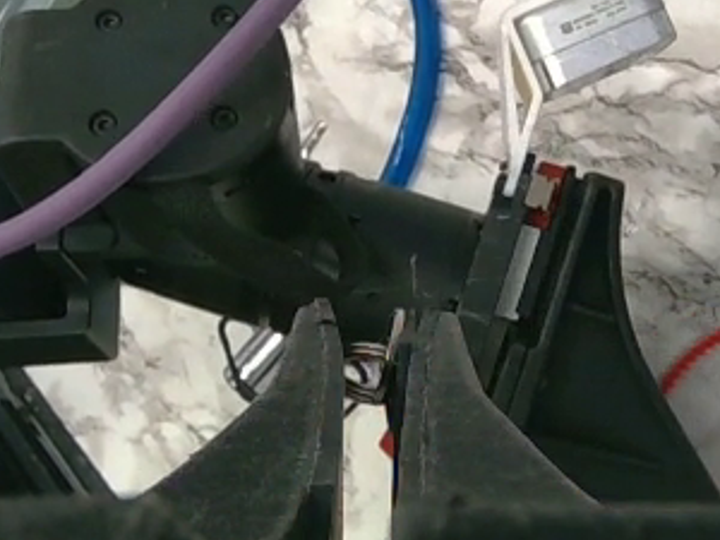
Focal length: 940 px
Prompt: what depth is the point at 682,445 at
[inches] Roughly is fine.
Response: 10 inches.

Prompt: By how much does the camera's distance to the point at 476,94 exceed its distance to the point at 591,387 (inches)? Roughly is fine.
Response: 8 inches.

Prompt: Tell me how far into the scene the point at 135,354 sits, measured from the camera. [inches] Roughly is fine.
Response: 23 inches.

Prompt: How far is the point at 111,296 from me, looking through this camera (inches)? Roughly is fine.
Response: 12 inches.

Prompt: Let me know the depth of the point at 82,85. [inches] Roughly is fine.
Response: 8 inches.

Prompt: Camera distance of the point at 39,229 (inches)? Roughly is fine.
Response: 9 inches.

